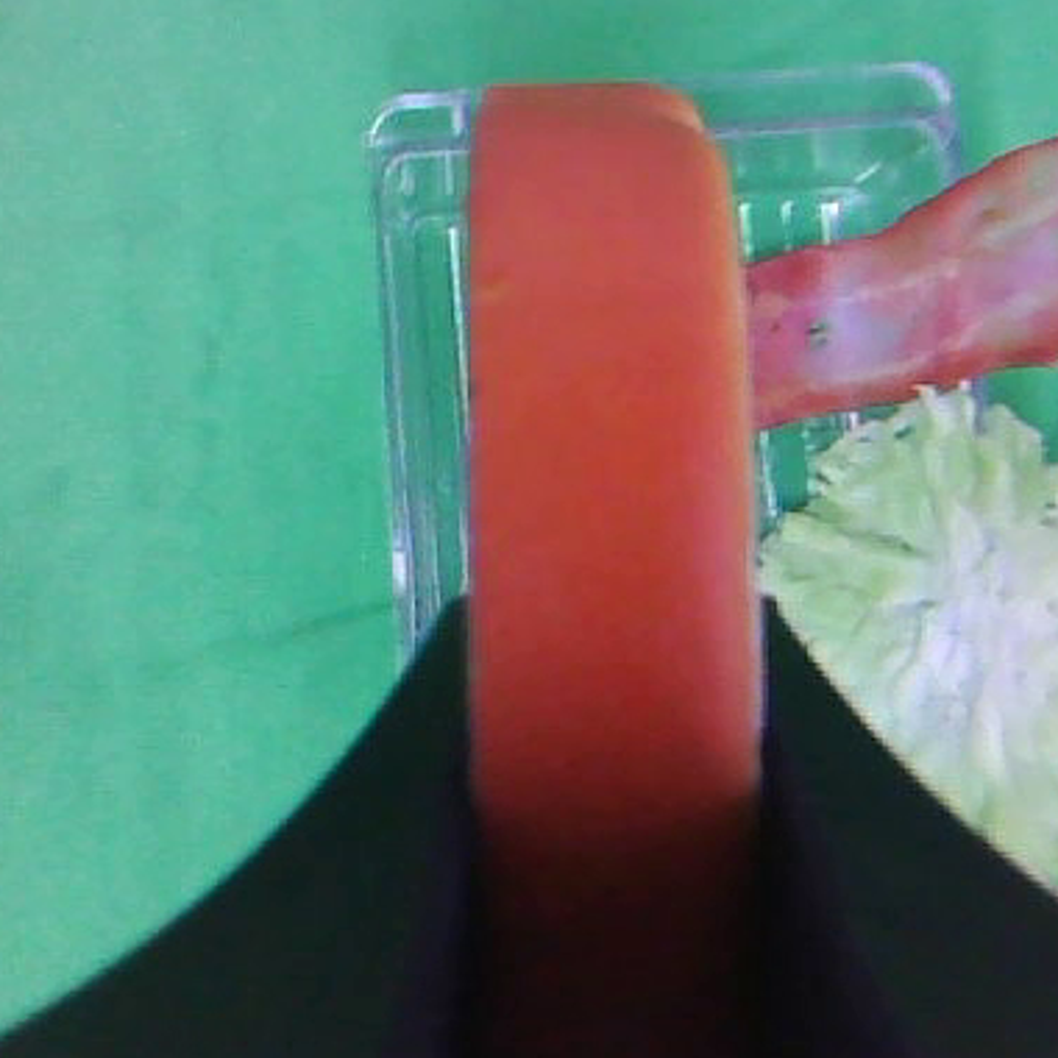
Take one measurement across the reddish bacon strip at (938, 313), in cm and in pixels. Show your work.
True size ≈ 4.1 cm
Endpoints: (912, 212), (955, 379)
Size in pixels = sqrt((955 - 912)^2 + (379 - 212)^2) = 172 px
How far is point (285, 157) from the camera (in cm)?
34.3
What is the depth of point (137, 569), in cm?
33.1
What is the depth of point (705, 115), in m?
0.355
